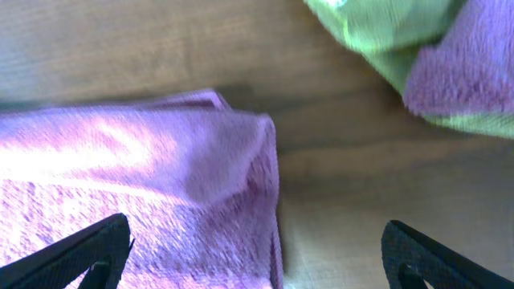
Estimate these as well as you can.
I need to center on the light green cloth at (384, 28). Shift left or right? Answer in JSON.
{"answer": "right"}
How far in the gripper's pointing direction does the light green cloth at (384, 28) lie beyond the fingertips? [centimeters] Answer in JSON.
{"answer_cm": 8.0}
